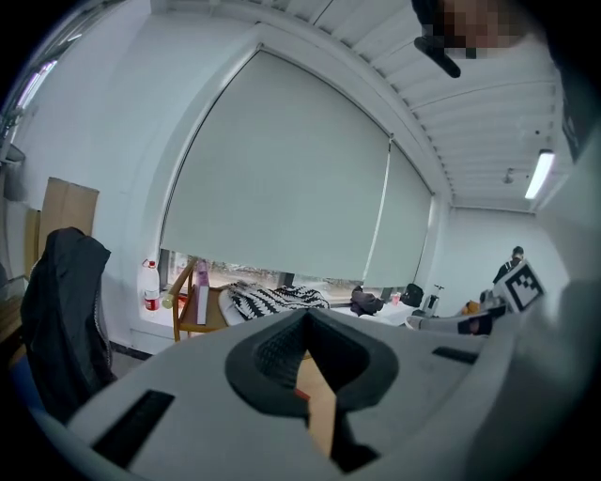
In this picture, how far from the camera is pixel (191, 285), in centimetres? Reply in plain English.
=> Pixel (191, 285) lies at roughly 54.0 cm from the camera.
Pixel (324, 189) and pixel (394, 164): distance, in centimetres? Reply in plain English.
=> The segment joining pixel (324, 189) and pixel (394, 164) has a length of 120.1 cm.
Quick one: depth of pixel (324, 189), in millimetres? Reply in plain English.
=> The depth of pixel (324, 189) is 1079 mm.
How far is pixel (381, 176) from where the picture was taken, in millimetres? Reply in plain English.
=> In this image, the depth of pixel (381, 176) is roughly 1379 mm.
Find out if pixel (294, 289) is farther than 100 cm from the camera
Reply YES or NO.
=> NO
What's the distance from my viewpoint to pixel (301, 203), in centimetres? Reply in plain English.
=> Pixel (301, 203) appears at a camera distance of 101.1 cm.
